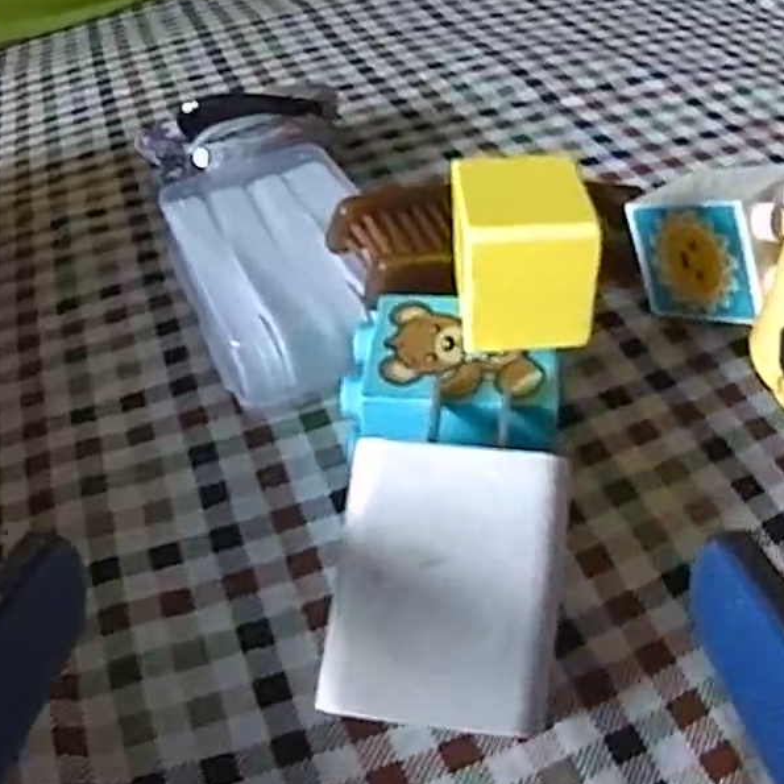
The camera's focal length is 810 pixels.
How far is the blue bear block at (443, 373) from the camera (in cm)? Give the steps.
True span ≈ 4.1 cm
Edge pixels: (350, 376), (559, 370)
Span in the image = √((559 - 350)² + (376 - 370)²) = 209 px
Distance = focal length · true span / span in the image = 810 · 4.1 / 209 = 15.9 cm
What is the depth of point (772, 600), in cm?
8.8
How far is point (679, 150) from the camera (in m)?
0.274
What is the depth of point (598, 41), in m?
0.353
